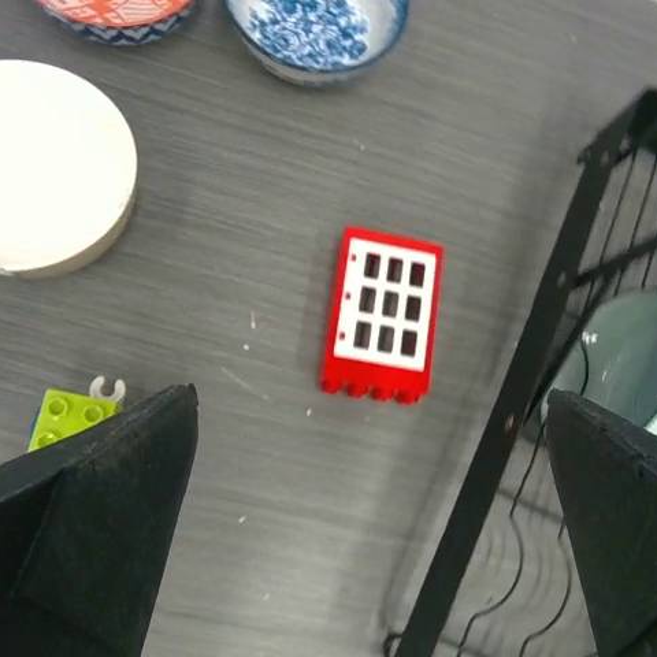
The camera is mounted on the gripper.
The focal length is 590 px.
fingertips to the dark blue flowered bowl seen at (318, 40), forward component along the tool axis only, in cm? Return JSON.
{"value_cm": 33.5}
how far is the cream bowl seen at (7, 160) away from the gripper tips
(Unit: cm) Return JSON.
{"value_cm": 30.8}
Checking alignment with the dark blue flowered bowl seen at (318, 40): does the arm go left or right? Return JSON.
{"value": "left"}
